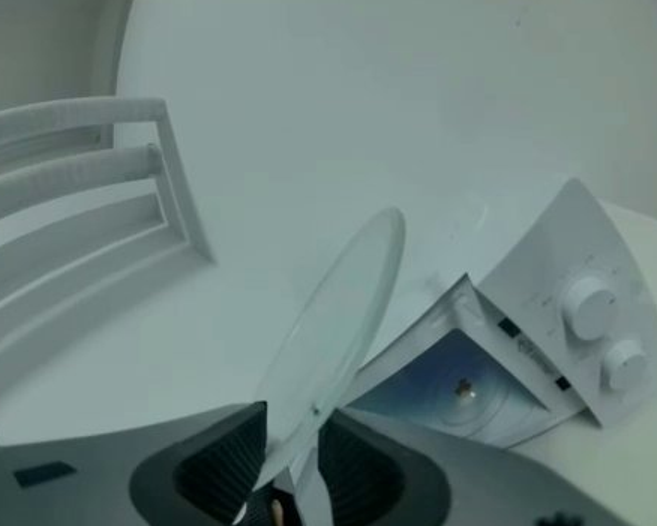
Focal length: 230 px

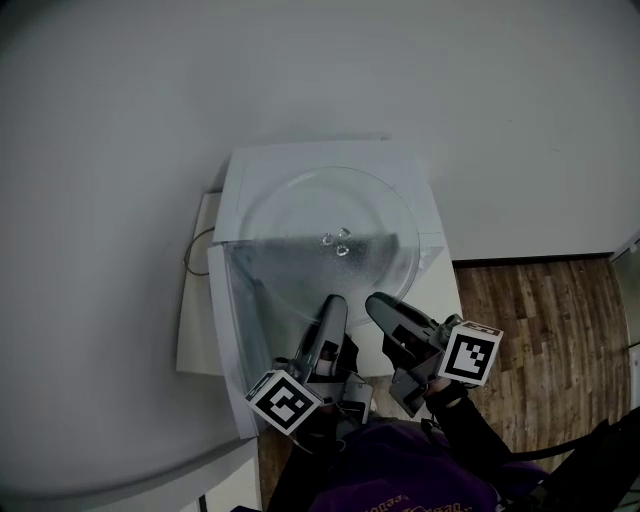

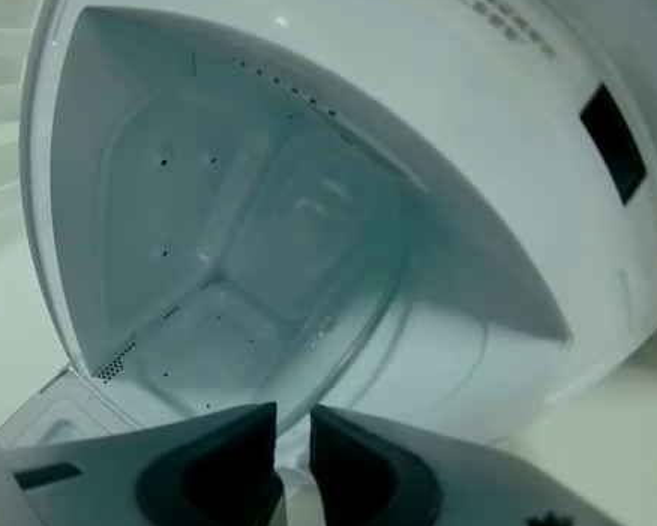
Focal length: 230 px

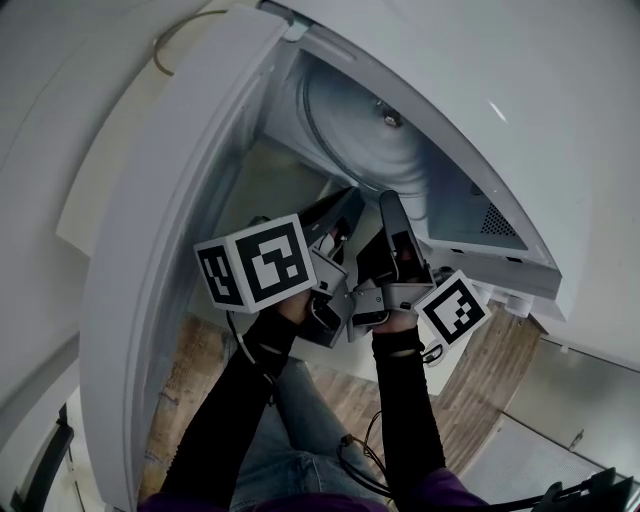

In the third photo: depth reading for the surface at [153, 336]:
216 millimeters.
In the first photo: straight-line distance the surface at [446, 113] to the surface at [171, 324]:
850 millimeters.
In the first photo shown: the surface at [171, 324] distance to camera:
568 millimeters.
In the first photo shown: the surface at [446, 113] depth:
368 millimeters.
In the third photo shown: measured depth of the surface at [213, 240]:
286 millimeters.
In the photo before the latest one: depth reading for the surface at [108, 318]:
138 millimeters.
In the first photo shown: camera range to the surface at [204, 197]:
721 millimeters.
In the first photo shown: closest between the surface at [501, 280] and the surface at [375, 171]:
The surface at [501, 280].
